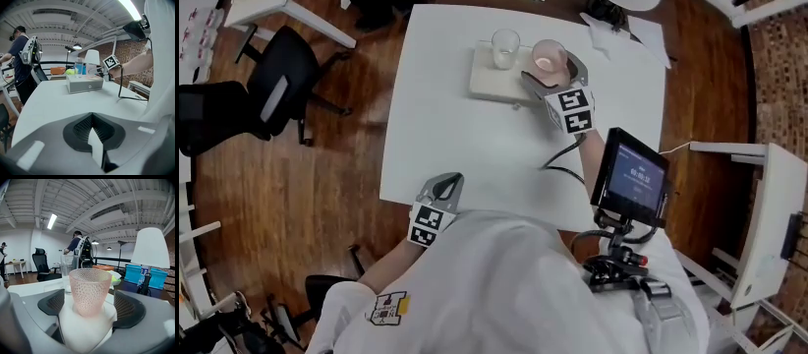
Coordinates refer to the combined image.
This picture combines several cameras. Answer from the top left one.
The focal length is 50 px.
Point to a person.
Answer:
(22, 61)

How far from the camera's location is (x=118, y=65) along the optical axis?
0.855ft

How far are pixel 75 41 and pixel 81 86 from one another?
523.5 cm

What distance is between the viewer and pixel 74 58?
191.40 inches

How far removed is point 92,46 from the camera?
11.075ft

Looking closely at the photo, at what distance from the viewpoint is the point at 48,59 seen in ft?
12.49

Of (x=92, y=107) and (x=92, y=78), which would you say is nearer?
(x=92, y=107)

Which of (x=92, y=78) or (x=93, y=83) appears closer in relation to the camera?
(x=93, y=83)

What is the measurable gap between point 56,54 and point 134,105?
5854 mm

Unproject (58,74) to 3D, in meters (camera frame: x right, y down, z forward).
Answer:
(-0.369, -0.172, 0.617)

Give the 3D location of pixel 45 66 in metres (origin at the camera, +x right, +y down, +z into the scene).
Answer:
(-3.285, -1.656, 3.344)

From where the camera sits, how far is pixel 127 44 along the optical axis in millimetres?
1326

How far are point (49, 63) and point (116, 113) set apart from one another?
1848 millimetres

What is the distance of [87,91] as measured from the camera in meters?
0.34

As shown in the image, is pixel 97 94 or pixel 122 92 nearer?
pixel 97 94

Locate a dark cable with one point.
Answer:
[126, 97]

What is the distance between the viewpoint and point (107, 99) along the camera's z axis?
0.889ft

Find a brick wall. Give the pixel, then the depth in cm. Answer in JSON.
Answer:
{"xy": [129, 57], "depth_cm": 143.8}

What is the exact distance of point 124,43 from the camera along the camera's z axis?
141.9 centimetres

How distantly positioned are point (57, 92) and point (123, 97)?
42.3 cm
